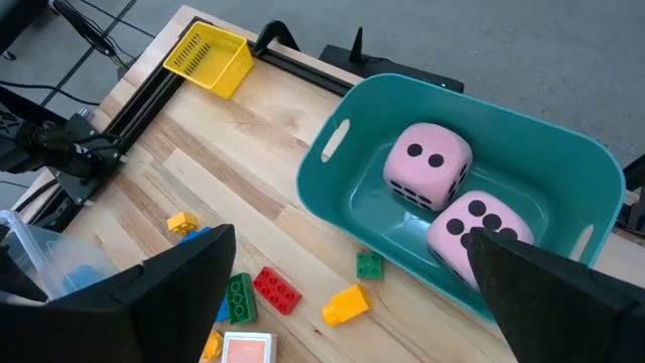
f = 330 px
Give the along-axis distance from the fingertip plane to the teal tub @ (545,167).
24 centimeters
how far left-right is the teal tub relative to the hand
23 centimeters to the right
How far is the small yellow block @ (348,306) in front of your fingers, counting only the gripper's forward direction?
22 centimeters
How should the TCP move vertically in its camera image, up or down, to point straight at the small yellow block @ (348,306)?
down
